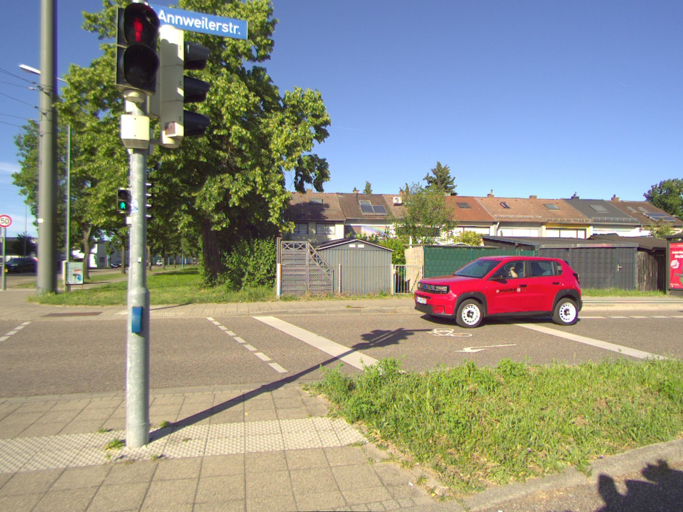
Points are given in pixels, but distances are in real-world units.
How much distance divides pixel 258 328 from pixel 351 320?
2101 mm

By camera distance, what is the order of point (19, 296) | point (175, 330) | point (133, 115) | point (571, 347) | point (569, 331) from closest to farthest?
point (133, 115), point (571, 347), point (175, 330), point (569, 331), point (19, 296)

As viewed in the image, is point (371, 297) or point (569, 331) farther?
point (371, 297)

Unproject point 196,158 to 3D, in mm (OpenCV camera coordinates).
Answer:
(-5002, -3246, 14471)

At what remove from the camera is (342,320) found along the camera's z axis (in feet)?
30.1

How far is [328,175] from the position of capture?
16502 millimetres

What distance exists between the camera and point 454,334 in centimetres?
787

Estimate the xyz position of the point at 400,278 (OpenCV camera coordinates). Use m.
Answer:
(2.42, 0.91, 17.35)

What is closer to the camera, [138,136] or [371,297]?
[138,136]

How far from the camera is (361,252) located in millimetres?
14404

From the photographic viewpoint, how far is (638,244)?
59.3ft

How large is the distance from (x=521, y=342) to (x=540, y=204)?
135ft

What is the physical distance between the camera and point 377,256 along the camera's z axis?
47.7 ft

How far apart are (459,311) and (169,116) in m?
7.54

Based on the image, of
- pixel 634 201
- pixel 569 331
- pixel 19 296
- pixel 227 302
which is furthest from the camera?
pixel 634 201

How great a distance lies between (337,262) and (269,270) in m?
2.40

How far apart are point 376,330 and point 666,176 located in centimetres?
9472

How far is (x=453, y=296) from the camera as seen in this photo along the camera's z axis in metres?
9.11

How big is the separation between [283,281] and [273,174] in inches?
131

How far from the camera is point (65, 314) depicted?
9.71m

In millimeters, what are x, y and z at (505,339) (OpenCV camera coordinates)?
(2874, 1408, 7389)

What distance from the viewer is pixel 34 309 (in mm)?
10246

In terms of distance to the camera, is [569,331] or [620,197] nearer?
[569,331]
